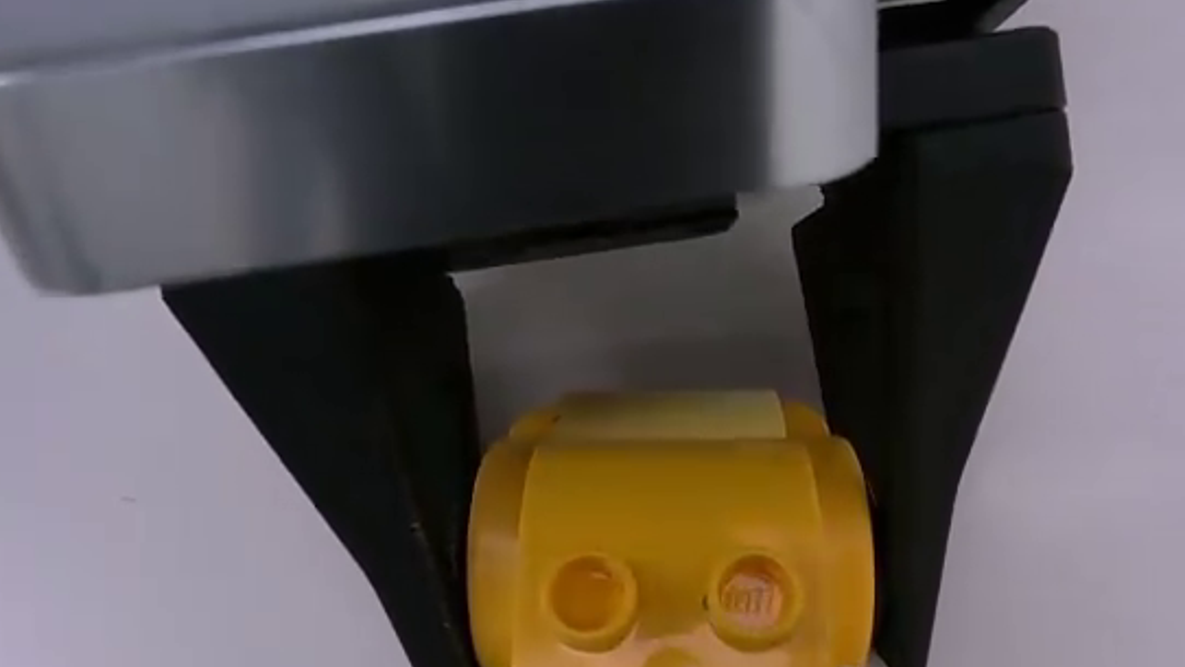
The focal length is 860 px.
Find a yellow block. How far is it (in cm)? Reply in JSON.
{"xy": [672, 556], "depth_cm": 8.6}
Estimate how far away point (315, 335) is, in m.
0.090
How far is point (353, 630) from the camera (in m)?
0.140
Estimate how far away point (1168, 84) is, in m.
0.185
